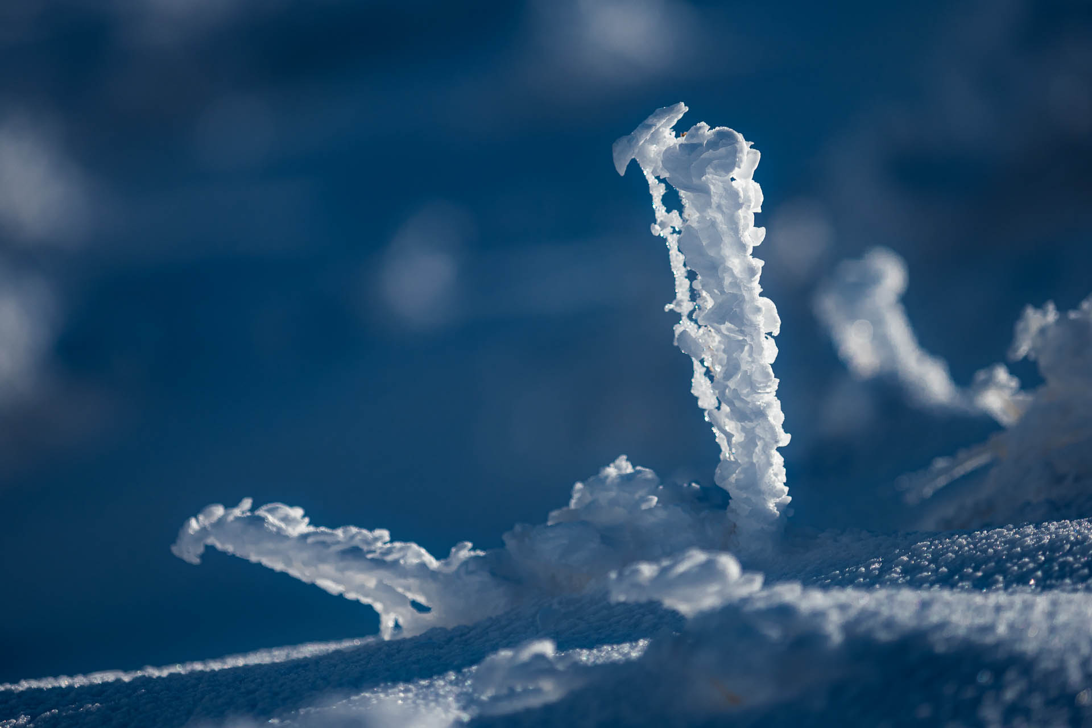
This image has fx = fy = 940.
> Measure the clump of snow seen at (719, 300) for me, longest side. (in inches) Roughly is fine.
Approximately 3 in.
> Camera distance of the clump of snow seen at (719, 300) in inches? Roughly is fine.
Approximately 6 in.
